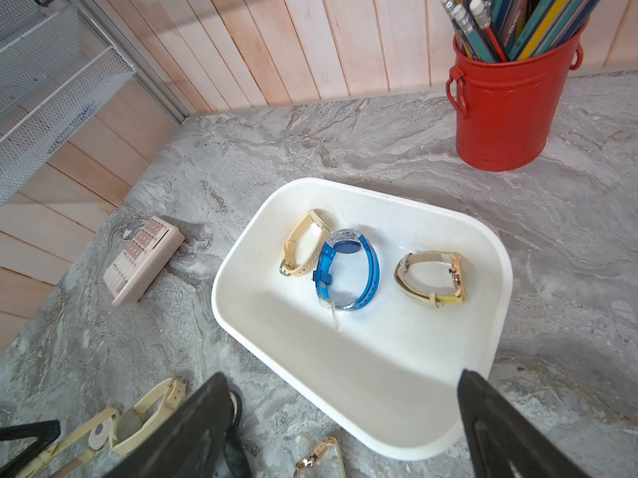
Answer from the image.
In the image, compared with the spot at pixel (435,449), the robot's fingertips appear higher.
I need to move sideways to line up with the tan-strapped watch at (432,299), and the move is 2.9 inches right.
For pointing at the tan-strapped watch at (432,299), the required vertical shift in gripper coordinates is down.
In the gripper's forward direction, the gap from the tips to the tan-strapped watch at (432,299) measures 5.0 inches.
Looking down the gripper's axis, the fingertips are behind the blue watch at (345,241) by 7.4 inches.
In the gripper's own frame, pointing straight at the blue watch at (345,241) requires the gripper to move down.
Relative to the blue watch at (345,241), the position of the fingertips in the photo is lower.
